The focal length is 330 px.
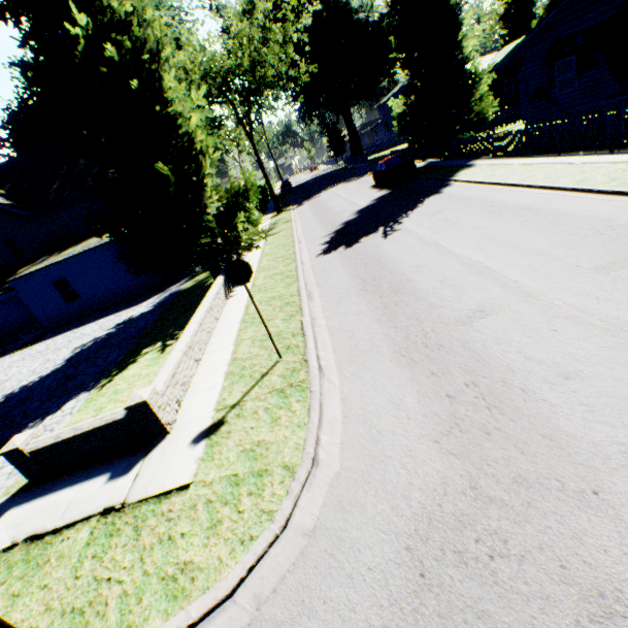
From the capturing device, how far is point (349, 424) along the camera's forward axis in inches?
193

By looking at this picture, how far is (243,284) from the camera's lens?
21.1 ft

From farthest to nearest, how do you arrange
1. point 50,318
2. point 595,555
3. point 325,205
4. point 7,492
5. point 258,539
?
point 325,205, point 50,318, point 7,492, point 258,539, point 595,555

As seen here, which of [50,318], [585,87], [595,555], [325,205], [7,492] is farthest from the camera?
[325,205]

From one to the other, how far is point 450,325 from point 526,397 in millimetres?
2163

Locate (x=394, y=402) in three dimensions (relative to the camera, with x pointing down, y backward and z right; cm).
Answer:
(133, -496, 122)

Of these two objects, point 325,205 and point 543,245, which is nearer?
point 543,245

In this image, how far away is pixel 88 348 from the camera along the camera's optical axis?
13941 mm

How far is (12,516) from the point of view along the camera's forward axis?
19.0 feet

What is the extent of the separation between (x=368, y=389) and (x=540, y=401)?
2.37 metres

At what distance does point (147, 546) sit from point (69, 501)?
2348 mm

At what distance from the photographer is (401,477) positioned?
3874mm

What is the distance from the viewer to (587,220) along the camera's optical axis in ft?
25.9

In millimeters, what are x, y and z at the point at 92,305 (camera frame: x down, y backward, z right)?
(-537, -20636, -13643)

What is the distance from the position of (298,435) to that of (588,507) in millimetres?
3376

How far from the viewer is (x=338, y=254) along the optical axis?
1293cm

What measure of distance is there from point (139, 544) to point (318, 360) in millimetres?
3952

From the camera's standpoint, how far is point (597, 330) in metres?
4.74

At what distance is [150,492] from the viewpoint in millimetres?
5072

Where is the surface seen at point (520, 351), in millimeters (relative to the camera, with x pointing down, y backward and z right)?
(557, -4949, 3135)

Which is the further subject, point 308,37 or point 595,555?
point 308,37

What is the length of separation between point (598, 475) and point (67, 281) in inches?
960

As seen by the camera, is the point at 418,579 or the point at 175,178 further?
the point at 175,178
